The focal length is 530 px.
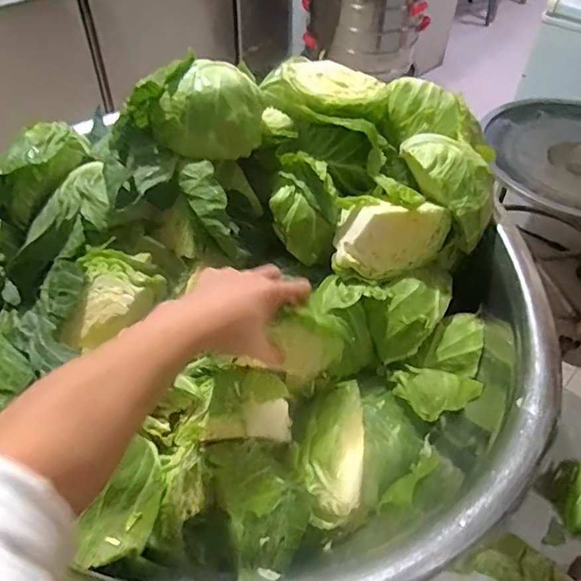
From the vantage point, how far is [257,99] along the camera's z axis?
599 mm

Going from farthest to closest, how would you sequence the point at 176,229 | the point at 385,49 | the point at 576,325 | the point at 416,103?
the point at 385,49 > the point at 576,325 > the point at 416,103 > the point at 176,229

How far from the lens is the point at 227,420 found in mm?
520

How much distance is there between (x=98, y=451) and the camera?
33.1 cm

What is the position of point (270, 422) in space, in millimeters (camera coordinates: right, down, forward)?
(-20, 132, 530)

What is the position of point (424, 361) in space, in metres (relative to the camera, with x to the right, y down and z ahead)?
(0.159, 0.085, 0.629)

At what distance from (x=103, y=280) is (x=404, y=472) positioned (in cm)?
38.7

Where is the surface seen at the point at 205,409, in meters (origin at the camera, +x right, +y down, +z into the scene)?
(-0.085, 0.118, 0.527)

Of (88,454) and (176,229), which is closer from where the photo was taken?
(88,454)

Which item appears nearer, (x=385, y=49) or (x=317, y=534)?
(x=317, y=534)

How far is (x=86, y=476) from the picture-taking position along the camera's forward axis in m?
0.322

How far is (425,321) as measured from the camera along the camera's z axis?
0.616 m

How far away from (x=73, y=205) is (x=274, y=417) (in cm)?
31.0

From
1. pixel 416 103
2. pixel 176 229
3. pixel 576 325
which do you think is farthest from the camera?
pixel 576 325

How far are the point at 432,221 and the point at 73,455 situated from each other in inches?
17.62

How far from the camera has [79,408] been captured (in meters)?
0.327

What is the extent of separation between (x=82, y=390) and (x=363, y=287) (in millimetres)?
358

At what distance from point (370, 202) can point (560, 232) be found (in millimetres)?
1697

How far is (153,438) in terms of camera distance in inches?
19.95

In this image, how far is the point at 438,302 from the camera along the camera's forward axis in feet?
2.046

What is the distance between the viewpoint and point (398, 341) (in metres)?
0.624

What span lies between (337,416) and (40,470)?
31.3 centimetres
